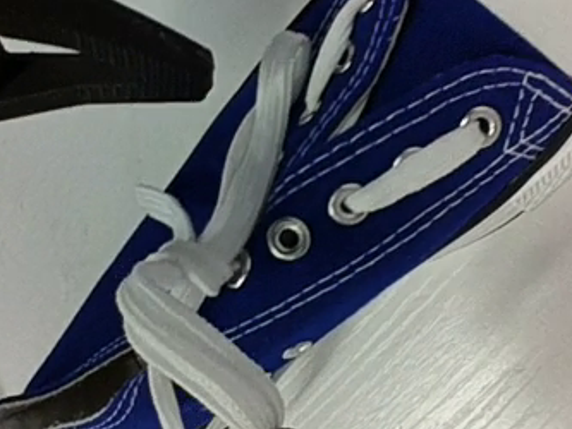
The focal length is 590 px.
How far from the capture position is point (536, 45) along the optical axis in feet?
0.39

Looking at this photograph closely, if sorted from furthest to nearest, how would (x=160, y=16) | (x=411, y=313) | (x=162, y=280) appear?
(x=160, y=16) → (x=411, y=313) → (x=162, y=280)

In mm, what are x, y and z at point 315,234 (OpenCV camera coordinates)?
(7, 4, 134)

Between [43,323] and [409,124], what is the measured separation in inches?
9.15

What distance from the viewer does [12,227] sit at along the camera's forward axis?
302 millimetres

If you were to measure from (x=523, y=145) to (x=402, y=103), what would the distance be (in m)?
0.03

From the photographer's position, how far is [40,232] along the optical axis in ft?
0.94

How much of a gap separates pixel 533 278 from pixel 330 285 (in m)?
0.06

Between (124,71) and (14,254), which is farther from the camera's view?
(14,254)

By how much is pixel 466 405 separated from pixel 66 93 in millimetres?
143

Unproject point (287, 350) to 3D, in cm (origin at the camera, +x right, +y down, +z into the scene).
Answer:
(0.1, 3.6, 15.2)

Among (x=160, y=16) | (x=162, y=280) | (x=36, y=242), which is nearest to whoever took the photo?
(x=162, y=280)

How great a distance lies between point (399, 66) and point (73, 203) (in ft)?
0.62

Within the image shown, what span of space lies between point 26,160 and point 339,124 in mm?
216

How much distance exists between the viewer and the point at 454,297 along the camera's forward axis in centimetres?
17.2

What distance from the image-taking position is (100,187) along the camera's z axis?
0.26m

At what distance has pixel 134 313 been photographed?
0.11 metres

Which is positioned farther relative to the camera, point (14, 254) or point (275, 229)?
point (14, 254)

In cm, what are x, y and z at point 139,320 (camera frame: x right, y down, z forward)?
(-2.8, 2.0, 11.0)

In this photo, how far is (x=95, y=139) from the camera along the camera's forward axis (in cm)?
26.3

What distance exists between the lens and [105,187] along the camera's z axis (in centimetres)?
25.8

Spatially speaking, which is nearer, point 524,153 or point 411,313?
point 524,153

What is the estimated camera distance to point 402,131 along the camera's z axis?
12.6 centimetres
